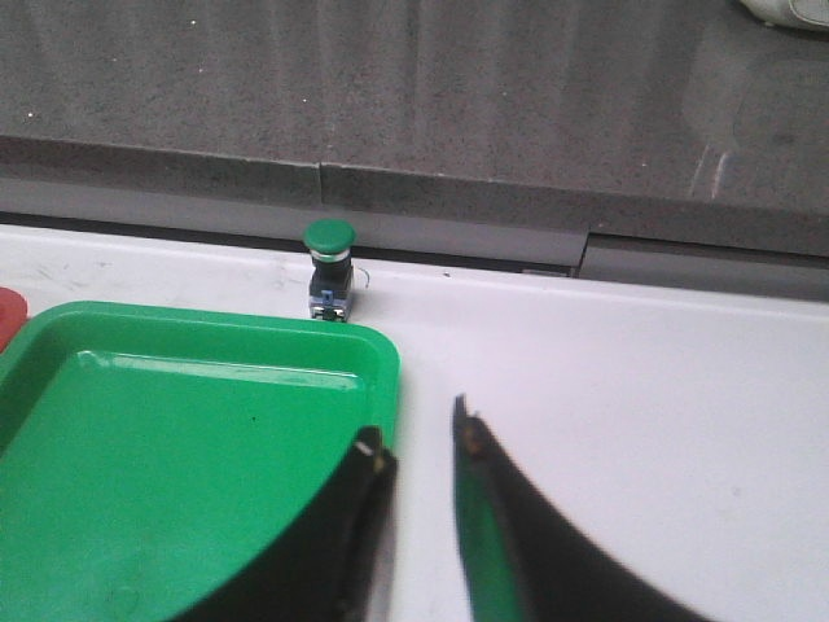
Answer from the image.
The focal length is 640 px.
Which way, and how far, should the hand shift sideways to be centered on the green tray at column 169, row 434? Tell me briefly. Close to 0.162 m to the left.
Going 0.4 m along the direction the fingers point: short of the green tray still? no
State whether the green button appears left or right of the gripper. Tell me briefly. Looks like left.
how far is the green button in front of gripper along the direction its pointing
Tell me briefly. 0.357 m forward.
